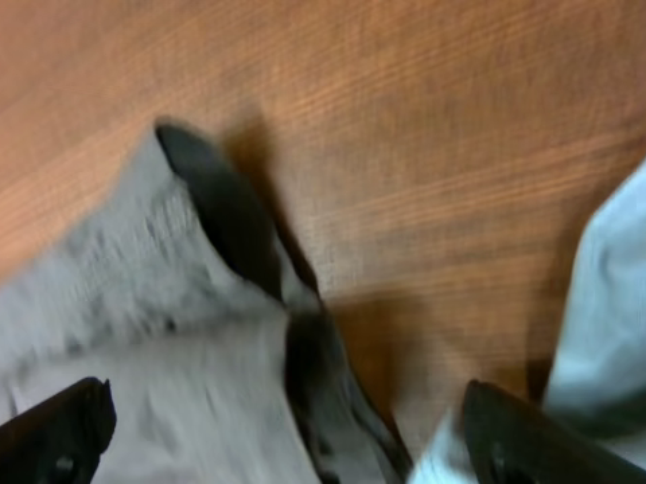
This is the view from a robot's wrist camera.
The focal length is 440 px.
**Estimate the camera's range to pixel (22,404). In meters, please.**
0.229 meters

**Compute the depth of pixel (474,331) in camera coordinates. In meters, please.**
0.129 meters

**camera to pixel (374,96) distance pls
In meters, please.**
0.139 meters

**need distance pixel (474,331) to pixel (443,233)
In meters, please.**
0.030 meters

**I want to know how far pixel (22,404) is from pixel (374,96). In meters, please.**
0.246 meters

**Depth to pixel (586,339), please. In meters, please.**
0.112 meters

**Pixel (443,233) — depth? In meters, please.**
0.132 meters

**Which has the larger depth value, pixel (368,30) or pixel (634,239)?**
pixel (368,30)

